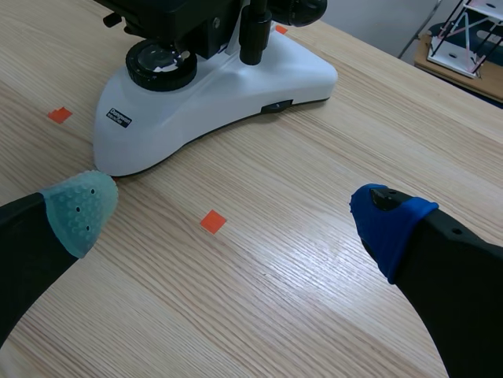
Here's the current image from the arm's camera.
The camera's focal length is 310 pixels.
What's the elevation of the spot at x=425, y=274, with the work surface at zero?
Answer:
around 20.3 cm
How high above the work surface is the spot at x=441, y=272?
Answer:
around 20.9 cm
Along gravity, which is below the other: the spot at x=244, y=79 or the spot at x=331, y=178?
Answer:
the spot at x=331, y=178
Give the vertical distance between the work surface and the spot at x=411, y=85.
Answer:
around 0.0 cm
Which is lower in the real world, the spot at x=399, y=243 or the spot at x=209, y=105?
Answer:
the spot at x=209, y=105
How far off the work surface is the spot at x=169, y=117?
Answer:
around 6.2 cm
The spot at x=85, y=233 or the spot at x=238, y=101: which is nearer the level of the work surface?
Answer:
the spot at x=238, y=101
